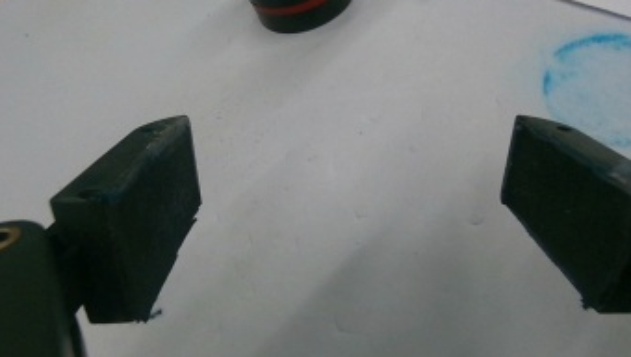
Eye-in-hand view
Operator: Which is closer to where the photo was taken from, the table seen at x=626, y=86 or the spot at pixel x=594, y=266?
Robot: spot at pixel x=594, y=266
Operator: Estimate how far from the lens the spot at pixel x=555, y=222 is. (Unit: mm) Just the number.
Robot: 83
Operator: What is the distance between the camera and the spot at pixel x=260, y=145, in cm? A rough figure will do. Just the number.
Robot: 16
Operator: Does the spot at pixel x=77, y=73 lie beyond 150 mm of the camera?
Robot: yep
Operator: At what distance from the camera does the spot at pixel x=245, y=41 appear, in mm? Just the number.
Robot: 200
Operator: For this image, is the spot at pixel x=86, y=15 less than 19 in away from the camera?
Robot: yep
